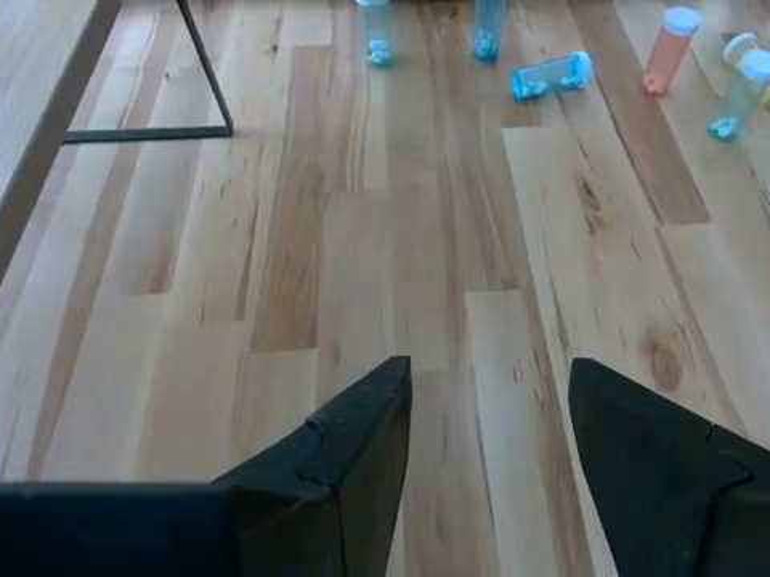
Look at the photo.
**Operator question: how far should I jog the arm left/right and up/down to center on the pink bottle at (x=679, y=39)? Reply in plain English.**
Move the gripper 0.154 metres to the right and 0.101 metres up.

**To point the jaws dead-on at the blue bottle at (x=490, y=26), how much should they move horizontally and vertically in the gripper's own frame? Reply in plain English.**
In the gripper's own frame, pointing the fingers straight at the blue bottle at (x=490, y=26) calls for a shift of 0.018 metres to the right and 0.115 metres up.

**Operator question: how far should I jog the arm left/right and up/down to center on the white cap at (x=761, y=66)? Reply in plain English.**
Move the gripper 0.197 metres to the right and 0.080 metres up.

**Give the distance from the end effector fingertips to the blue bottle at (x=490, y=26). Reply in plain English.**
Around 0.384 metres to the blue bottle at (x=490, y=26).

